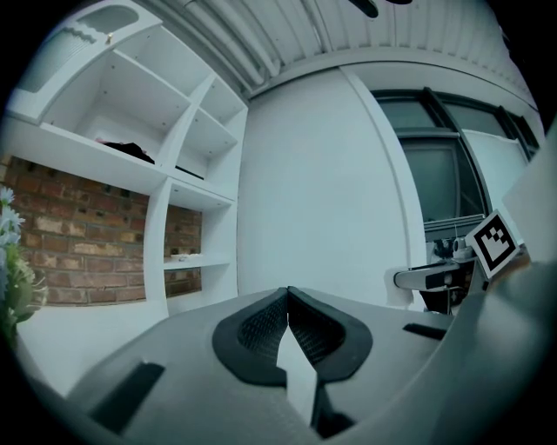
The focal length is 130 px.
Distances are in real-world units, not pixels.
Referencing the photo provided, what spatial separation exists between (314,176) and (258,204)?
41.1cm

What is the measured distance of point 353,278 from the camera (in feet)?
1.90

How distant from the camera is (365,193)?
614 millimetres

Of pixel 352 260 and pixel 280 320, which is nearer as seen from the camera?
pixel 280 320

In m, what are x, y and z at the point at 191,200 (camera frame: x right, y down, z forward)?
(-0.355, -0.085, 0.457)

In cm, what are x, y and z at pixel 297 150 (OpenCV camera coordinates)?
(10.4, -48.5, 82.7)

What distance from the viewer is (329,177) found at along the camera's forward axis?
0.71 m

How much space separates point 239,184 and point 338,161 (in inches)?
28.92

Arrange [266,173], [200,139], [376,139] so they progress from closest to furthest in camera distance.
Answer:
[200,139]
[376,139]
[266,173]

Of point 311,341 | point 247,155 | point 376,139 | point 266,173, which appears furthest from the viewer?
point 247,155

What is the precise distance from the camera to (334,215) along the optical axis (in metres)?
0.67

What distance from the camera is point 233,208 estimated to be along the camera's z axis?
0.54 metres

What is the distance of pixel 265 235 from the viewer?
829mm

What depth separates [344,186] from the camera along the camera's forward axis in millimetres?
668

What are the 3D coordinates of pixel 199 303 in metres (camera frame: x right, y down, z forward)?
(-0.384, 0.384, 0.498)

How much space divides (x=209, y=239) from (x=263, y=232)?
13.78 inches

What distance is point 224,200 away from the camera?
49.7cm

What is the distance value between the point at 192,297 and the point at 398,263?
0.99 meters

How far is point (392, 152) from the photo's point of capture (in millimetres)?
562

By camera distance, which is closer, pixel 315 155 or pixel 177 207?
pixel 177 207

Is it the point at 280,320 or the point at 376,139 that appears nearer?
the point at 280,320

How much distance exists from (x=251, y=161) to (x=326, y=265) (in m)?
0.93

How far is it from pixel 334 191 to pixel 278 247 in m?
0.45
